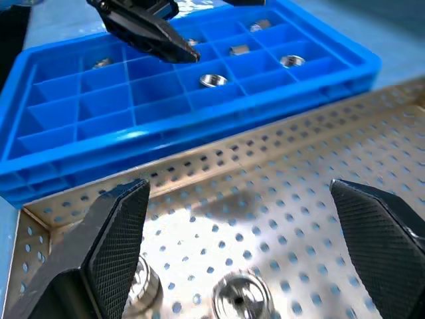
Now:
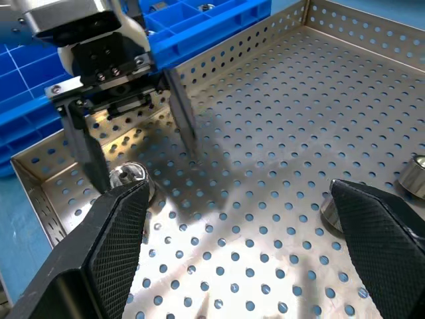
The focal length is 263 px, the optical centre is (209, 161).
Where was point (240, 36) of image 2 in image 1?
[323, 112]
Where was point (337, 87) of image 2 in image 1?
out of view
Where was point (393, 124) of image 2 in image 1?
out of view
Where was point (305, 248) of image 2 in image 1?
out of view
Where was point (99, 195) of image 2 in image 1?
hidden
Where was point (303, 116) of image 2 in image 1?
hidden
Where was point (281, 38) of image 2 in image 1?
[378, 118]
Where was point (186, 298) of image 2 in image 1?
out of view
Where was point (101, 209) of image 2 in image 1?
on the gripper
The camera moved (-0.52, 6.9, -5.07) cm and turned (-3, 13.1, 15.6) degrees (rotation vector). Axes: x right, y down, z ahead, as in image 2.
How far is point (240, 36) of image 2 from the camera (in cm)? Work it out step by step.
In image 1: (323, 112)
Lens distortion: small
Corrected for the turn = (323, 112) rotated by (3, -13.1, -15.6) degrees = (241, 82)
Shift in y = 82 - 36 = 46 px
Pixels from centre = 82 - 161 = -79 px
Depth = (focal length × move down - pixels from centre × move ahead) / shift = (263 × 6.9 - (-79) × (-5.07)) / 46 = (1814.7 - 400.53) / 46 = 1414.17 / 46 = 30.7 cm
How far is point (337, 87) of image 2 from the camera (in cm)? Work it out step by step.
In image 1: out of view, so can't triangulate
Depth by eye ≈ 28.8 cm
